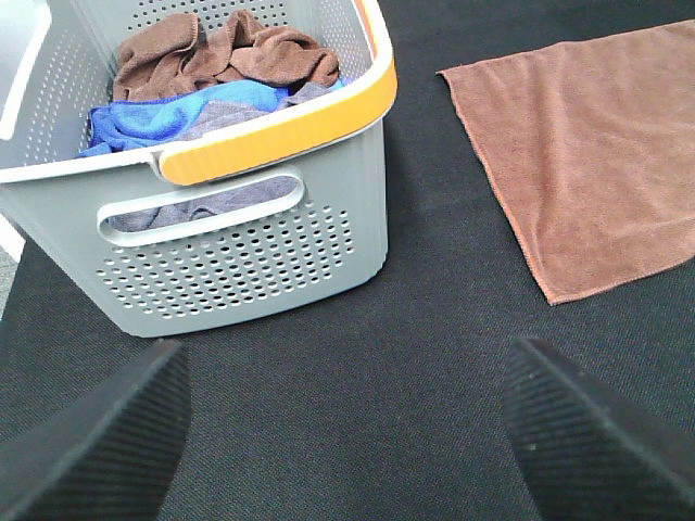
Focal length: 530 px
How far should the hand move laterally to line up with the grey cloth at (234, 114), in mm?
left by 91
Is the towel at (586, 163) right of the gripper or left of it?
right
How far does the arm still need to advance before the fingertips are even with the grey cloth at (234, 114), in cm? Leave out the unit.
37.0
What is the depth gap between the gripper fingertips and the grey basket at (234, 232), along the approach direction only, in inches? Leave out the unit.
8.6
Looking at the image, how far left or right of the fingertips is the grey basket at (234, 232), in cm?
left by 6.7
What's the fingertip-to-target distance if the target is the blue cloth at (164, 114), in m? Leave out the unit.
0.422
